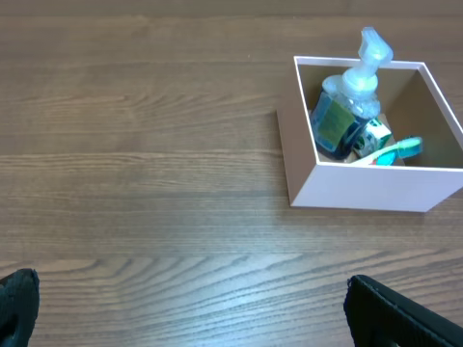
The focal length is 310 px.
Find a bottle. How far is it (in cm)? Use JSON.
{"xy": [348, 106], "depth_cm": 39.1}
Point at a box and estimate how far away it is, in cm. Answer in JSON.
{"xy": [329, 183], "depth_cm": 36.7}
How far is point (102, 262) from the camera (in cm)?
37.5
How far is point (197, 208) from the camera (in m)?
0.418
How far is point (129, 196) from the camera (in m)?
0.425
